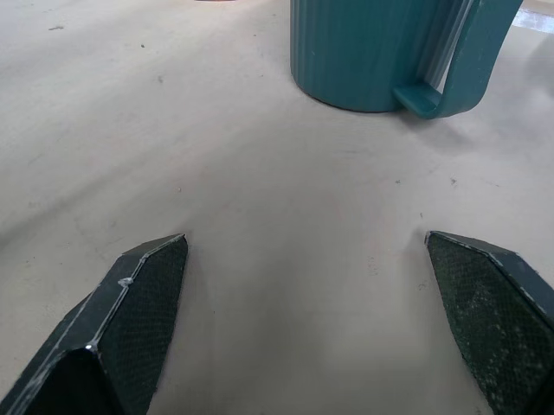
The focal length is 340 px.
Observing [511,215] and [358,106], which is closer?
[511,215]

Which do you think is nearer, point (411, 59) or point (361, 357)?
point (361, 357)

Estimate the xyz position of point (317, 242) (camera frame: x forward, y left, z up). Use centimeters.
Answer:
(10.7, -1.4, -1.1)

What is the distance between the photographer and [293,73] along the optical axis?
0.531 ft

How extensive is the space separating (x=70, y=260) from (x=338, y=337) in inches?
3.19

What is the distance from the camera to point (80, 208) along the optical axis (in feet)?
0.39

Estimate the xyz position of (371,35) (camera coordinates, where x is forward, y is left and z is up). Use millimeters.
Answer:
(119, -35, 61)

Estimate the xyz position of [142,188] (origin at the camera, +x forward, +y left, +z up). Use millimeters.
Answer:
(123, 47, 7)

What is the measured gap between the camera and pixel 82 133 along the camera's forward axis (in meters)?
0.14

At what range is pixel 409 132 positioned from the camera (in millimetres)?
139

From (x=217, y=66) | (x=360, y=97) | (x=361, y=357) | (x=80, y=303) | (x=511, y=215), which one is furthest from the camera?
(x=217, y=66)

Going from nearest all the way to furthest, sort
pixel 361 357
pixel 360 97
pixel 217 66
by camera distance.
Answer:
pixel 361 357
pixel 360 97
pixel 217 66

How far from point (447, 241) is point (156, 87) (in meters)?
0.14

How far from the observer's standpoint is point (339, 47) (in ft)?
0.41

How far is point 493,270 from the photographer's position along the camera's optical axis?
0.07 m

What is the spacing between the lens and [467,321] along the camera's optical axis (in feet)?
0.26

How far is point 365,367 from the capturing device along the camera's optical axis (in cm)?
8.5

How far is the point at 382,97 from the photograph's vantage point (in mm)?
138

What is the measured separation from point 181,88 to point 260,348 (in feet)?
0.41

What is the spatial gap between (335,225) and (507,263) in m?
0.05

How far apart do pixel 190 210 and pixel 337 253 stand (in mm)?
51

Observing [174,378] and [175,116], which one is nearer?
[174,378]

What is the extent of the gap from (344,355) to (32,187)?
4.81 inches
